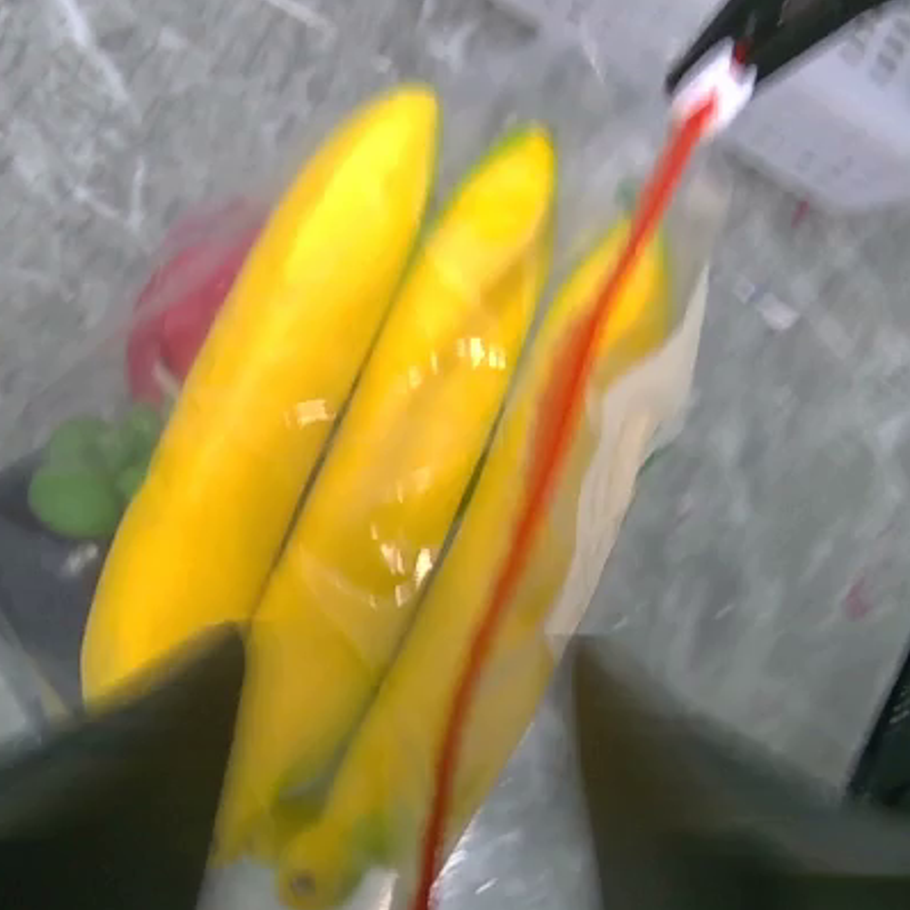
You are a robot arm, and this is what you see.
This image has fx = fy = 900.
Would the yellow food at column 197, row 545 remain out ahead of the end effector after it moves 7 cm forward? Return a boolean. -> False
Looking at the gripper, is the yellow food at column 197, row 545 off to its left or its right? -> The answer is left.
